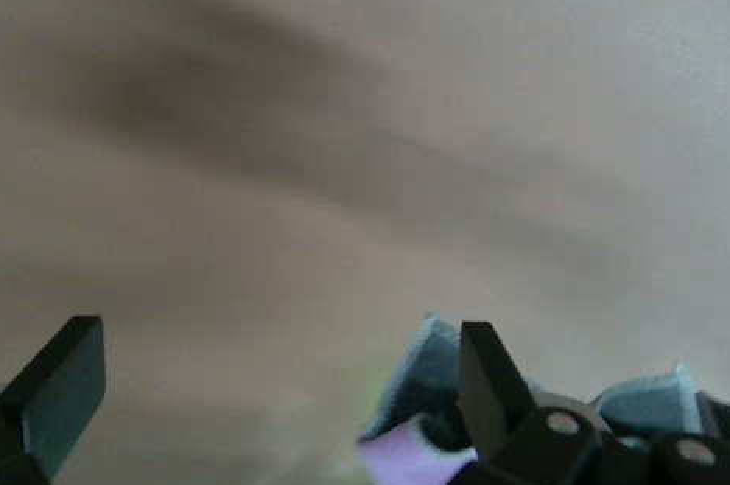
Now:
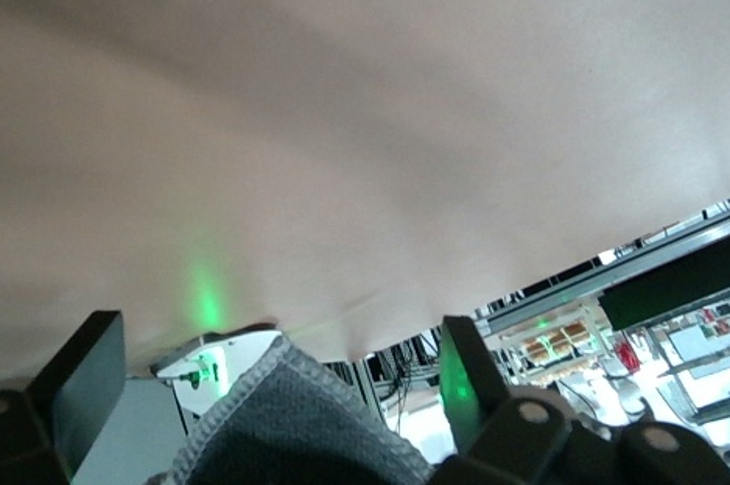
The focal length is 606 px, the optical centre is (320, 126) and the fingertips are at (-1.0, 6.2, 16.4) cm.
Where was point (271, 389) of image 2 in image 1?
[429, 350]
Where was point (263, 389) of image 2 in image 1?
[424, 350]
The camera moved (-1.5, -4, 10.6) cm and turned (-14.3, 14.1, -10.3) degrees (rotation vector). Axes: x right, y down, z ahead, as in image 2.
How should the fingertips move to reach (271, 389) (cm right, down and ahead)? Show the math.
Match in image 1: (429, 350)
Lens distortion: small
Without the rotation = (429, 350) rotated by (14.3, -14.1, 10.3) degrees = (251, 190)
Disparity in y = 190 - 389 = -199 px
Pixels from centre = 190 - 126 = 64 px
Depth = (focal length · move down - pixels from centre · move ahead) / disparity = (606 · (-4) - 64 · 10.6) / (-199) = (-2424 - 678.4) / (-199) = -3102.4 / (-199) = 15.6 cm
Right of the camera = (x - centre x) · depth / focal length = (271 - 320) · 15.6 / 606 = -1.3 cm
Down from the camera = (y - centre y) · depth / focal length = (389 - 126) · 15.6 / 606 = 6.8 cm
From the fingertips = (right, down, depth) - fingertips = (-1.3, 6.8, 15.6) - (-1.0, 6.2, 16.4) = (-0.3, 0.6, -0.8) cm
Would the fingertips close on that exact spot? yes
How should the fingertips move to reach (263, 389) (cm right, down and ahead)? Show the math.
Match in image 1: (424, 350)
Lens distortion: small
Without the rotation = (424, 350) rotated by (14.3, -14.1, 10.3) degrees = (246, 190)
Disparity in y = 190 - 389 = -199 px
Pixels from centre = 190 - 126 = 64 px
Depth = (focal length · move down - pixels from centre · move ahead) / disparity = (606 · (-4) - 64 · 10.6) / (-199) = (-2424 - 678.4) / (-199) = -3102.4 / (-199) = 15.6 cm
Right of the camera = (x - centre x) · depth / focal length = (263 - 320) · 15.6 / 606 = -1.5 cm
Down from the camera = (y - centre y) · depth / focal length = (389 - 126) · 15.6 / 606 = 6.8 cm
From the fingertips = (right, down, depth) - fingertips = (-1.5, 6.8, 15.6) - (-1.0, 6.2, 16.4) = (-0.5, 0.6, -0.8) cm
Would the fingertips close on that exact spot? yes
